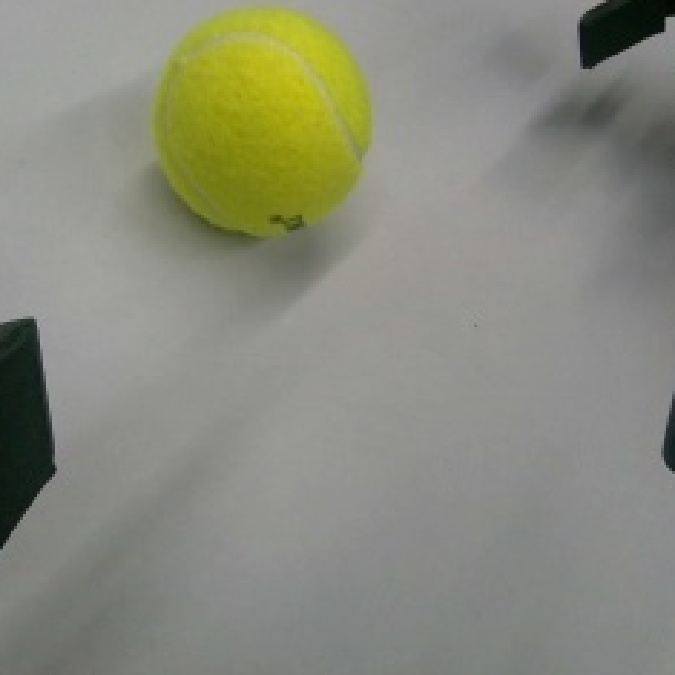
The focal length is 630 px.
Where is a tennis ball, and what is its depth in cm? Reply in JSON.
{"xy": [262, 101], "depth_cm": 15.9}
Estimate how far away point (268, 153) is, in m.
0.163
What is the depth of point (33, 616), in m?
0.140
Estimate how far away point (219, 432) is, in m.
0.175
